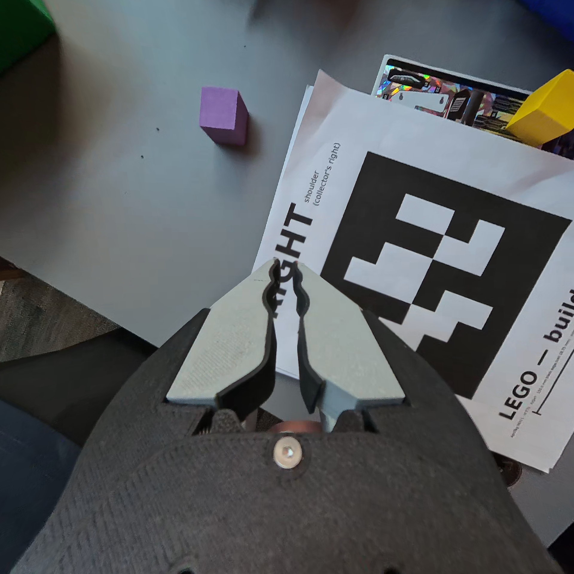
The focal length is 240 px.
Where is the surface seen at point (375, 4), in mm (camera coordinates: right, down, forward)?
(61, -194, 166)

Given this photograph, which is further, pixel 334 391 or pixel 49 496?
pixel 49 496

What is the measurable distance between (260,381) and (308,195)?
155 mm

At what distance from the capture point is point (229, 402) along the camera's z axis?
64 mm

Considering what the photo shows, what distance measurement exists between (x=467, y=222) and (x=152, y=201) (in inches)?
9.75

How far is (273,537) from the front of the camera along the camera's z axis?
0.04 meters

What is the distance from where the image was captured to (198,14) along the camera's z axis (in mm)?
178

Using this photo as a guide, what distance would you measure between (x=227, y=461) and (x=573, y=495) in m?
0.32

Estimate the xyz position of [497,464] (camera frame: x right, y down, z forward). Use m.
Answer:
(0.178, 0.150, 0.203)

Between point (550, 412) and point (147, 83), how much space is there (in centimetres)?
40.9

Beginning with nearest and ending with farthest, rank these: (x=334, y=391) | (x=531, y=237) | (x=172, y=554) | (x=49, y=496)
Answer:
(x=172, y=554) < (x=334, y=391) < (x=49, y=496) < (x=531, y=237)

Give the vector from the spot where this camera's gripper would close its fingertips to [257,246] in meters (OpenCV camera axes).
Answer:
(-0.024, -0.019, 0.045)

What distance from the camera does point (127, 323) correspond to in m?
0.22

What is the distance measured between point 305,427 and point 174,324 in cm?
14.8

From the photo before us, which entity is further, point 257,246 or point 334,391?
point 257,246

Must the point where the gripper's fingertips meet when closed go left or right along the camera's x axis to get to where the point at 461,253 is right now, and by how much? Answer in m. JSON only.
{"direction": "right", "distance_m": 0.132}

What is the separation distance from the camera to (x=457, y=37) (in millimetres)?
163

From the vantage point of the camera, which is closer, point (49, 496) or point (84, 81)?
point (49, 496)

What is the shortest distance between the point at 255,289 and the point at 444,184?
0.17 meters

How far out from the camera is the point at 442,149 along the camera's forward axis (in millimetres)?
170

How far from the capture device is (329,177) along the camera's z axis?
0.18m

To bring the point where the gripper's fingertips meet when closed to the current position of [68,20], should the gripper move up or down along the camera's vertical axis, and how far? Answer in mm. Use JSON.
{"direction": "up", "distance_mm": 193}

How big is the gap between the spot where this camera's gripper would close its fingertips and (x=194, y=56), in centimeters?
17.7

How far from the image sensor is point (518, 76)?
0.16m

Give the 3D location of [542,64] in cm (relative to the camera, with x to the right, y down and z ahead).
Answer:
(17.0, -14.8, 16.0)

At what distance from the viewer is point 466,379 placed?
195 millimetres

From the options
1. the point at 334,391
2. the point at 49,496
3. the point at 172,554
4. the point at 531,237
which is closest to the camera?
the point at 172,554
